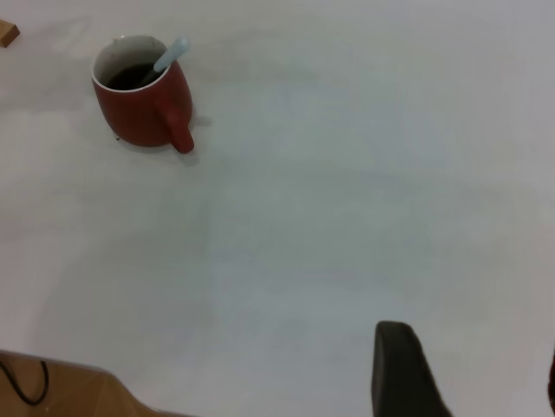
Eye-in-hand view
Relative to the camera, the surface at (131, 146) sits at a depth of 0.59m.
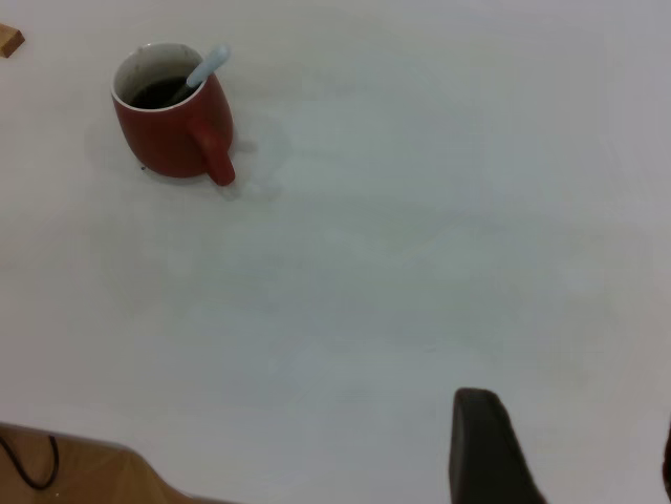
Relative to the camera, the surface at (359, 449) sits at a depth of 0.47m.
